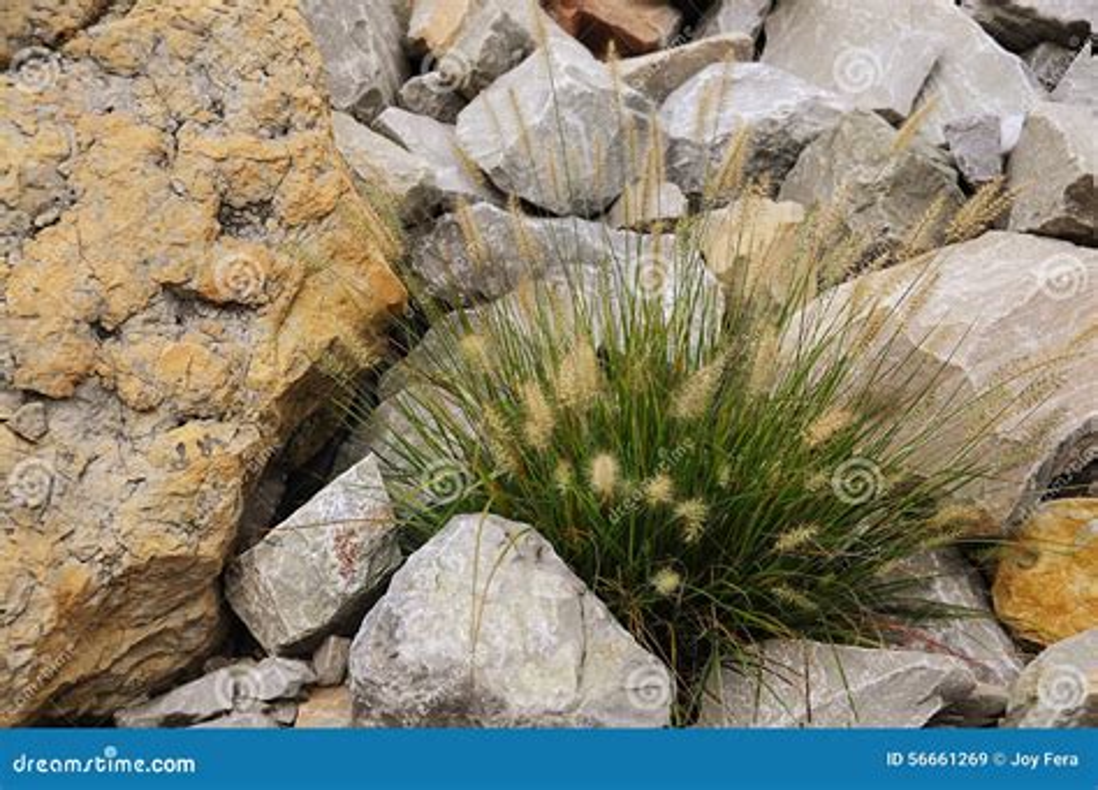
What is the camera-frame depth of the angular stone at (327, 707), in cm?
439.5
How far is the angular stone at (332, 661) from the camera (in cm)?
455.1
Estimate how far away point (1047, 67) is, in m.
7.418
